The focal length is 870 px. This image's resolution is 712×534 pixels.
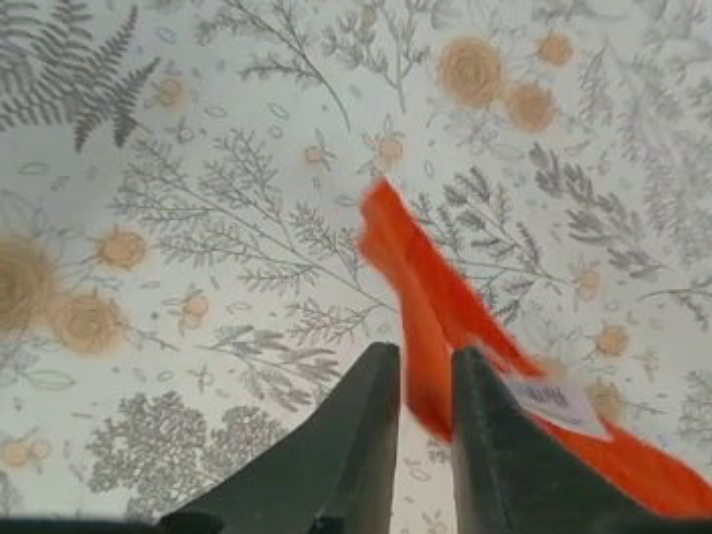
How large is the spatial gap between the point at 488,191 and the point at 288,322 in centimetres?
13.3

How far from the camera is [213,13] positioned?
449mm

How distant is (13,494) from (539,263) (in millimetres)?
290

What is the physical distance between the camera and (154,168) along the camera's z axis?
1.441 ft

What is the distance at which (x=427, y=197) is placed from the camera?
0.47m

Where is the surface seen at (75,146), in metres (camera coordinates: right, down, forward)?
(-0.133, -0.058, 0.431)

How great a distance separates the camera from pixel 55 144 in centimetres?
42.9

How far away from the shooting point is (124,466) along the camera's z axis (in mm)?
431

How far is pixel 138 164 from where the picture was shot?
0.44m

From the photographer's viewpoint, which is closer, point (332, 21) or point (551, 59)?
point (332, 21)

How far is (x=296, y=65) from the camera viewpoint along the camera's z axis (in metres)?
0.46

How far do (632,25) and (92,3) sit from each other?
0.30 metres

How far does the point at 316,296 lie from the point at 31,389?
14.2 centimetres

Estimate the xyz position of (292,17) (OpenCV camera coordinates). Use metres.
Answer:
(-0.032, -0.131, 0.459)

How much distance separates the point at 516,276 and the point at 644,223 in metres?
0.09

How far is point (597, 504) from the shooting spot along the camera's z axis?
0.08 m

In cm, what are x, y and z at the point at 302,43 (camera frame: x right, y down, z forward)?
(-2.7, -11.8, 46.0)

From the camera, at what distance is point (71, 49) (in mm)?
433

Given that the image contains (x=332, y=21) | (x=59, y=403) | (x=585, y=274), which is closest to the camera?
(x=59, y=403)

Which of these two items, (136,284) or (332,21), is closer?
(136,284)

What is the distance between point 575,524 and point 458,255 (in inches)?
15.88

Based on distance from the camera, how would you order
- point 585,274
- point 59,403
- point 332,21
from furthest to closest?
point 585,274
point 332,21
point 59,403

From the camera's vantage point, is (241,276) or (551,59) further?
(551,59)
